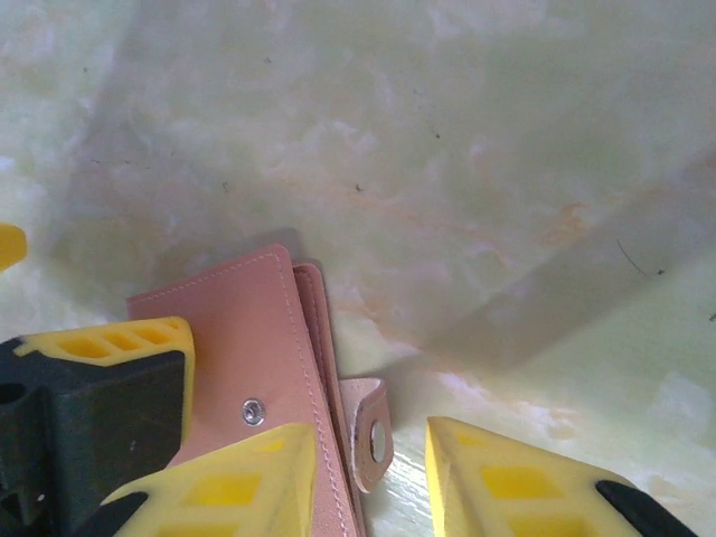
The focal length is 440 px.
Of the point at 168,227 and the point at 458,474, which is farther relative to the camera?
the point at 168,227

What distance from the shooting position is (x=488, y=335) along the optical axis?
133 millimetres

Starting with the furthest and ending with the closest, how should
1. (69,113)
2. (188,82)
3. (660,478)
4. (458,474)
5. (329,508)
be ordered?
(69,113), (188,82), (329,508), (660,478), (458,474)

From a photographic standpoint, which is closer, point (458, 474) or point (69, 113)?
point (458, 474)

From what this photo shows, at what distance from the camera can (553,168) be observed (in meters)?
0.126

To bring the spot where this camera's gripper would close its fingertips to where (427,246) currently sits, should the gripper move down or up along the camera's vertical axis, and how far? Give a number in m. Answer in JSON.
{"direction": "up", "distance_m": 0.044}

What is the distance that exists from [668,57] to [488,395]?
4.20 inches

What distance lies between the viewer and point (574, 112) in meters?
0.124

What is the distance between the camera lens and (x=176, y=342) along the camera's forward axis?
0.134 metres

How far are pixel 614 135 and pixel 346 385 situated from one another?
0.111 m

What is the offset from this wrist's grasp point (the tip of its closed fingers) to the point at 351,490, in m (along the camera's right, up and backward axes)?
(-0.005, -0.038, -0.052)

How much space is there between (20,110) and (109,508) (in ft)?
0.702

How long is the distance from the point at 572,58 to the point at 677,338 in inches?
3.28

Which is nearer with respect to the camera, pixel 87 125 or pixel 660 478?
pixel 660 478

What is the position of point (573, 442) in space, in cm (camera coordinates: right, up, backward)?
(6.2, -5.0, -12.6)

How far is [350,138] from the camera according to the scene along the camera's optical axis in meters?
0.147

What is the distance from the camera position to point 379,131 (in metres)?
0.143

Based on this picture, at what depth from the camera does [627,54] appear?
0.119 m

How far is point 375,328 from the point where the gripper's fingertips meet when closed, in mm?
55

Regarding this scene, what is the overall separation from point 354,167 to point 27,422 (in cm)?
11.1

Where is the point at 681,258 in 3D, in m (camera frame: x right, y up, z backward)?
(0.086, 0.003, -0.116)

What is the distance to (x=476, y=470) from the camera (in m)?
0.068

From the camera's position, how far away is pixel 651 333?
119mm

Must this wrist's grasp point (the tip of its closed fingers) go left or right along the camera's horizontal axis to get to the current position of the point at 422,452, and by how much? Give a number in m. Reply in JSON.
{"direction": "right", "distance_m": 0.018}

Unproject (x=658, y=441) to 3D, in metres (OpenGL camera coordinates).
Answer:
(0.082, -0.047, -0.119)

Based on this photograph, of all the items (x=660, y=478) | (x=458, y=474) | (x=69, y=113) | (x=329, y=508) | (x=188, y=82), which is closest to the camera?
(x=458, y=474)

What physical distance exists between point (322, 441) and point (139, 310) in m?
0.092
